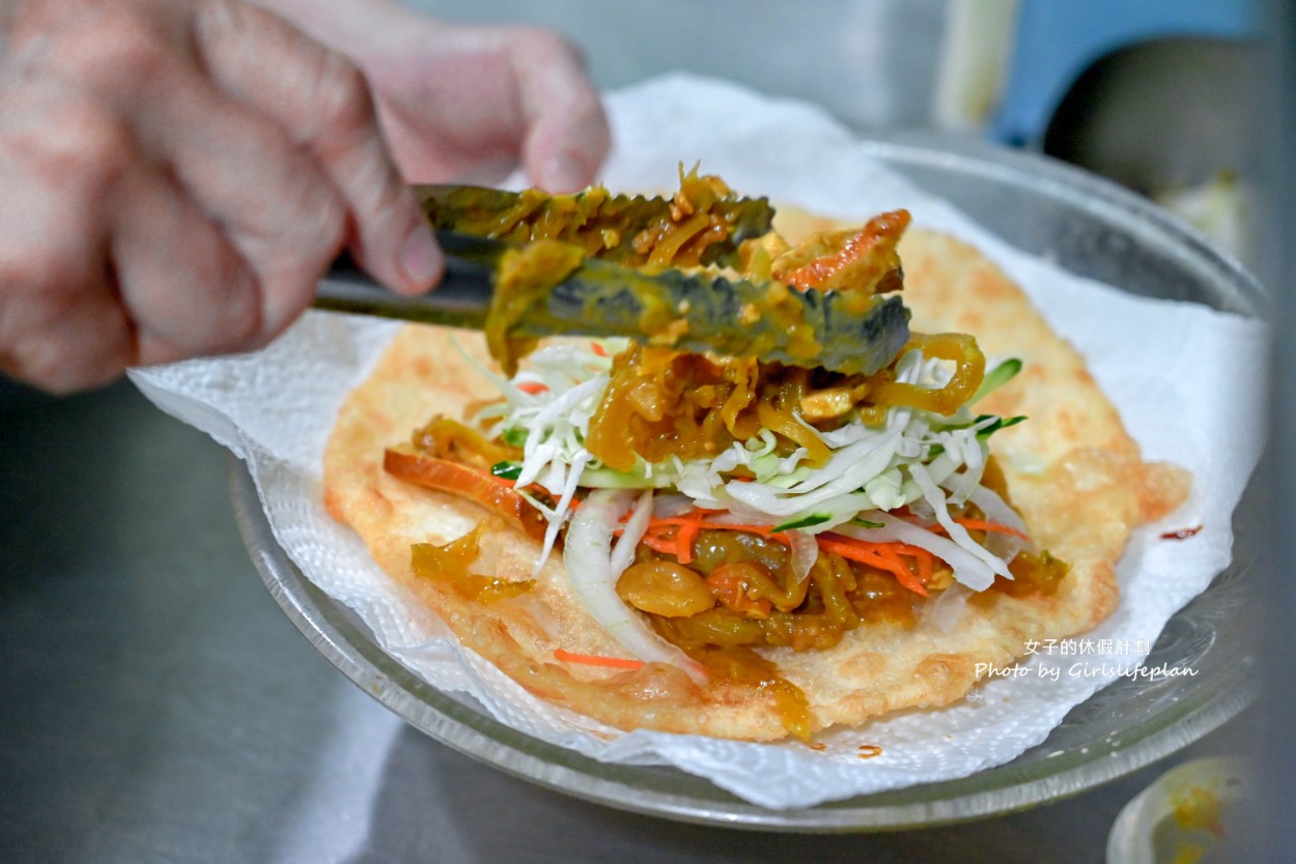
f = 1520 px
depth separation the golden brown crust near (x=870, y=660) to the spot at (x=749, y=176) ... 14.1 centimetres
the metal tongs near (x=631, y=290) depth (from camera) ... 27.1 centimetres
spatial distance the glass plate near (x=1024, y=781) to the golden brown crust near (x=870, y=660) ... 4.9 centimetres
the glass plate near (x=1024, y=781) z distance from camera ... 27.6 centimetres
